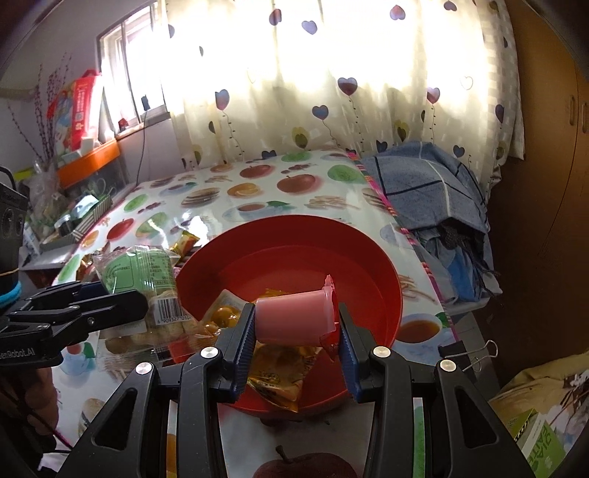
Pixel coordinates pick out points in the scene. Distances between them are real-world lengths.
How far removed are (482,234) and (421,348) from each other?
45.7 cm

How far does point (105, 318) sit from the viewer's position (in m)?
0.091

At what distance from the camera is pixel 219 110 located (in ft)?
1.802

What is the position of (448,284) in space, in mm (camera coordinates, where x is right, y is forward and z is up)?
(354, 429, -79)

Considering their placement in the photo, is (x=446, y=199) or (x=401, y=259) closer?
(x=401, y=259)

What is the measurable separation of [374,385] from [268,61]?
775 millimetres

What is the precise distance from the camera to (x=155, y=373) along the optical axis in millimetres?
64

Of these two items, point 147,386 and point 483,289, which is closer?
point 147,386

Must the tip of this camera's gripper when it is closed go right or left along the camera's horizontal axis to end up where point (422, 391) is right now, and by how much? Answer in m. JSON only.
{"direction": "right", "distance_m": 0.046}

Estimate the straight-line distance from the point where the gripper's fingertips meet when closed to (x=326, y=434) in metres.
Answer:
0.115

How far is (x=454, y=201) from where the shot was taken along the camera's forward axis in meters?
0.441

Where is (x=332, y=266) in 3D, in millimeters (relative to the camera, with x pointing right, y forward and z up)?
(47, 273, -19)

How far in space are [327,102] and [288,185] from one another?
0.303m

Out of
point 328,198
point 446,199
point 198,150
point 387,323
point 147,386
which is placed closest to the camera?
point 147,386

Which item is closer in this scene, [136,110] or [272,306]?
[272,306]

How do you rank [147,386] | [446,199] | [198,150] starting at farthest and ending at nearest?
1. [198,150]
2. [446,199]
3. [147,386]

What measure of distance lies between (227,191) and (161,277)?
0.392 metres

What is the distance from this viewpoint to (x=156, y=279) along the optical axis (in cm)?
12.7

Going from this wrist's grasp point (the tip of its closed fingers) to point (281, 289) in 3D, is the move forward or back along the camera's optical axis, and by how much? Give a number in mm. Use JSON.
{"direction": "forward", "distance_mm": 131}

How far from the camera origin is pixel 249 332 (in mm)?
100

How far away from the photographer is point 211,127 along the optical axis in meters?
0.585

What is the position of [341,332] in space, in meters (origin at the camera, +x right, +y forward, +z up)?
(0.021, 0.094, -0.037)

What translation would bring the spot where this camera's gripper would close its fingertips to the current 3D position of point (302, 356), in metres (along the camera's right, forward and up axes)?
(0.004, 0.010, -0.034)

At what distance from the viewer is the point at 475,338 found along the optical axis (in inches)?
29.26

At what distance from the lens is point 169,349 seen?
0.403 feet

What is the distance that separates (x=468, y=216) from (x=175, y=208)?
2.277 feet

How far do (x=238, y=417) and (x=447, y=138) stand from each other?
0.901 m
